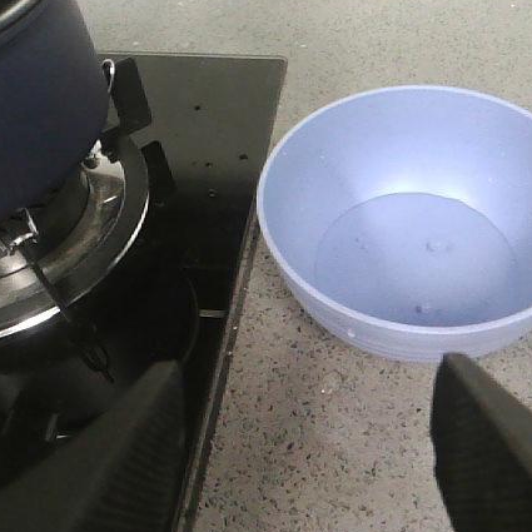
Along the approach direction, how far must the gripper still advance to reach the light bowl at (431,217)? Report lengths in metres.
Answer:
about 0.223 metres
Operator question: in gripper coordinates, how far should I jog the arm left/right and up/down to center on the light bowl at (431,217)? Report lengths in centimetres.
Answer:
6.9 centimetres right, 4.0 centimetres down
